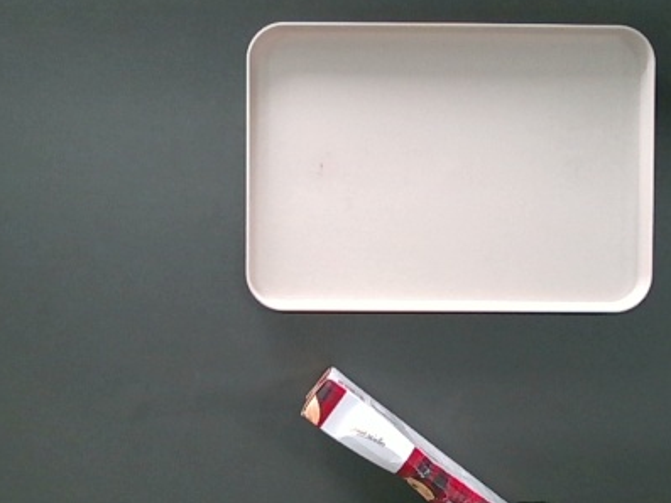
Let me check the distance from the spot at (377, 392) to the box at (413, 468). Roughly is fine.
The vector from the spot at (377, 392) to the box at (413, 468) has a length of 0.10 m.
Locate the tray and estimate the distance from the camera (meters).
(448, 167), 0.63 m
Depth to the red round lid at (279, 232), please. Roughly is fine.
I'd need a view that shows the red round lid, and this one doesn't.
